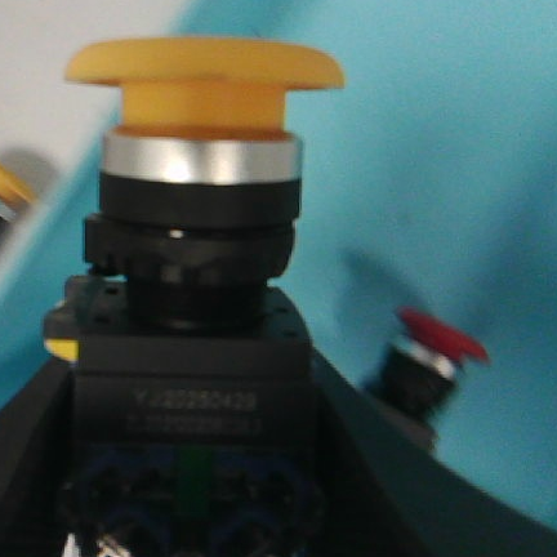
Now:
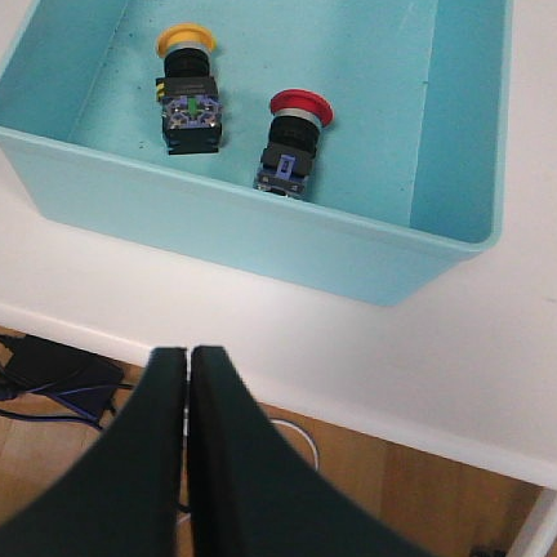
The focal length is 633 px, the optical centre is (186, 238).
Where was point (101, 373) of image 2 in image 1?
hidden
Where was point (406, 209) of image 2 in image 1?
[544, 499]
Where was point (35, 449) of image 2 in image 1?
hidden
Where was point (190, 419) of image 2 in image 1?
on the gripper
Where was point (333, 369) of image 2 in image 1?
out of view
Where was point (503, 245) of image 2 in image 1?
out of view
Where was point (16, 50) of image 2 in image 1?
[7, 285]
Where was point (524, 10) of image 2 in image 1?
out of view
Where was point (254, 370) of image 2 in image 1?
out of view
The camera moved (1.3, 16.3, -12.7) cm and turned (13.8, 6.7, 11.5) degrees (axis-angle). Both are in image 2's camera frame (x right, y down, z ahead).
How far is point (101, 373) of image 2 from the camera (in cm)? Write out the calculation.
Same point in image 1: hidden, so can't triangulate
Depth: about 106.9 cm
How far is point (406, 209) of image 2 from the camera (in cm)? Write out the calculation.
Same point in image 1: (544, 499)
Lens distortion: small
Without the rotation = (544, 499) rotated by (-13.8, -6.7, -11.5) degrees = (550, 596)
Shift in y = 596 - 209 = 387 px
Pixels from centre = 596 - 238 = 358 px
Depth = (focal length * move down - pixels from centre * move ahead) / shift = (633 * 16.3 - 358 * (-12.7)) / 387 = (10317.9 - (-4546.6)) / 387 = 14864.5 / 387 = 38.4 cm
